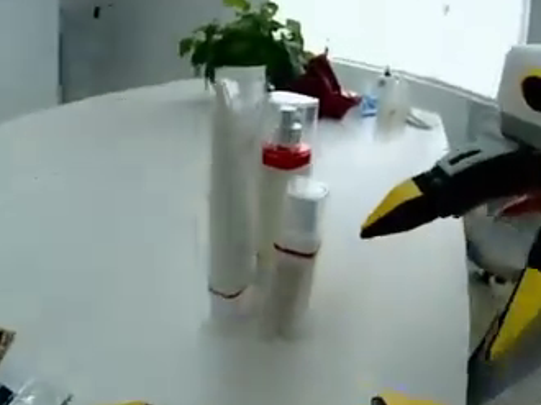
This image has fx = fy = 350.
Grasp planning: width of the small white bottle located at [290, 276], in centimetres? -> 2.7 centimetres.
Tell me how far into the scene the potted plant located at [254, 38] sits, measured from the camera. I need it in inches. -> 32.3 inches.
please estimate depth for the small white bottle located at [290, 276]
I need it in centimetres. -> 23.0 centimetres.
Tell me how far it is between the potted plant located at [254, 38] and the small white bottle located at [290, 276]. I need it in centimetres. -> 82.2 centimetres.
